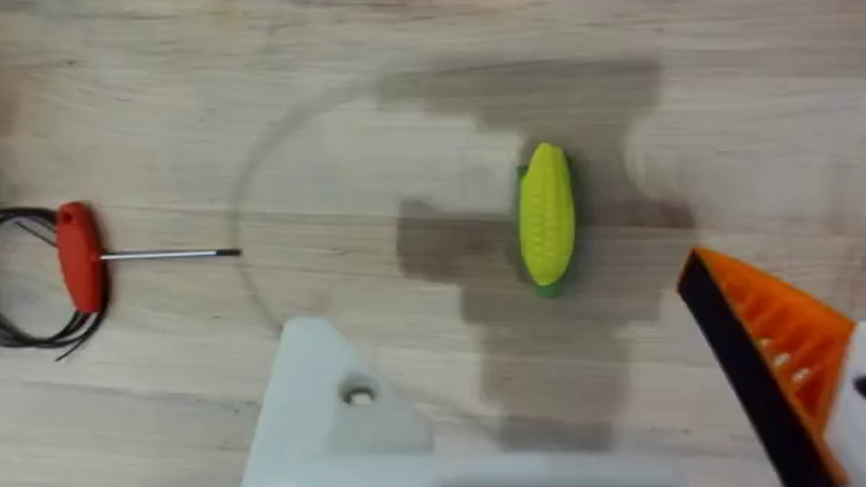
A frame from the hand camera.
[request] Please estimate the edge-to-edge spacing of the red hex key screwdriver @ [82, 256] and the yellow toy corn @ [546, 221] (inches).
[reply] 7.7
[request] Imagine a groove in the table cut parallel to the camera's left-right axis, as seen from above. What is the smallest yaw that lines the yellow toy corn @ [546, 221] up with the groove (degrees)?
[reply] 89
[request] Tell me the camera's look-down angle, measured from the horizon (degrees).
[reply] 84
